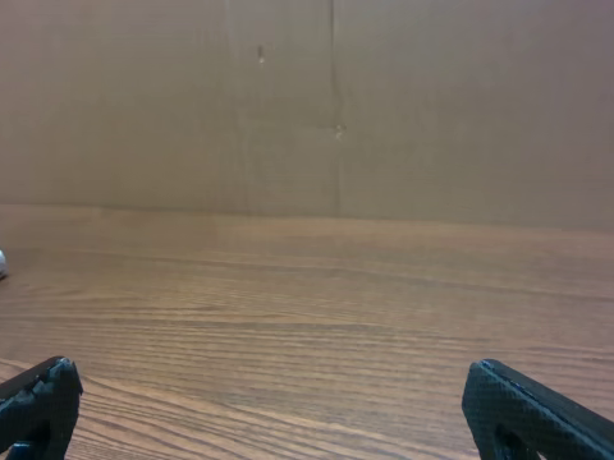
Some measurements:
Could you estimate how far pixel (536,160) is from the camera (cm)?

About 54.8 cm.

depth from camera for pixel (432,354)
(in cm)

About 36.9 cm.

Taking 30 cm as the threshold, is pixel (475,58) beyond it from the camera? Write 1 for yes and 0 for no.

1

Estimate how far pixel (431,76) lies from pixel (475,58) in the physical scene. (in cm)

About 5.1 cm.

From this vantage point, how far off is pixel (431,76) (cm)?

About 53.1 cm.

